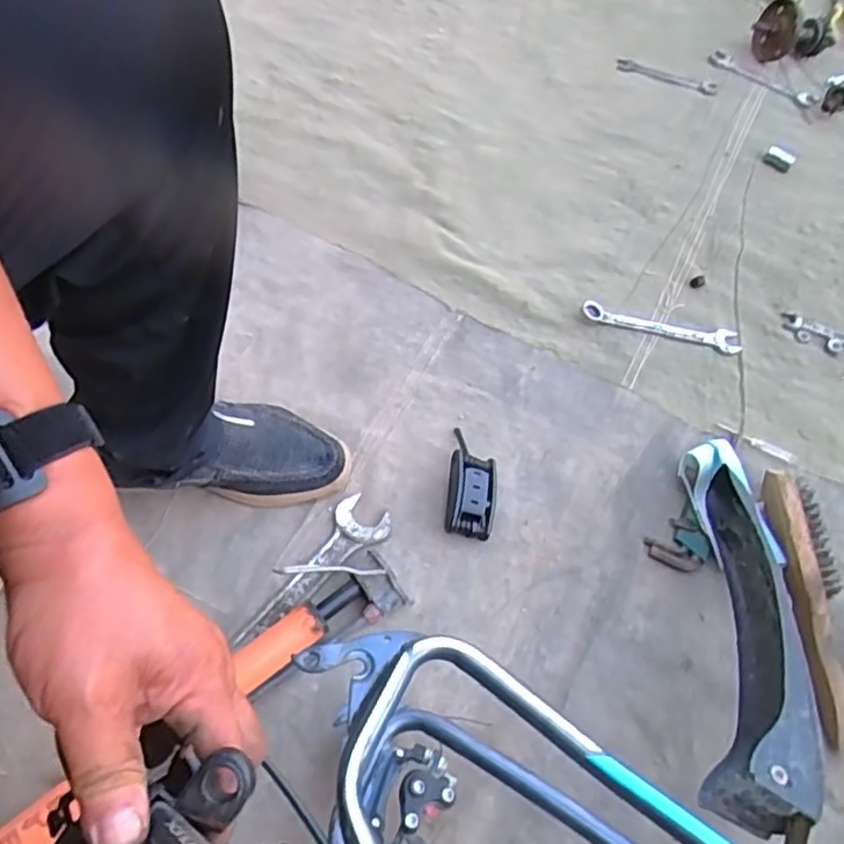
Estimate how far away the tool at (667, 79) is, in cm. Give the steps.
Opposite edges: (616, 63), (717, 90)
Actual span parallel to the image plane ≈ 15.6 cm
Apparent span = √((717 - 616)² + (90 - 63)²) = 105 px
Focal length ≈ 670 px
Distance from the camera = focal length × actual span / apparent span = 670 × 15.6 / 105 = 99.5 cm
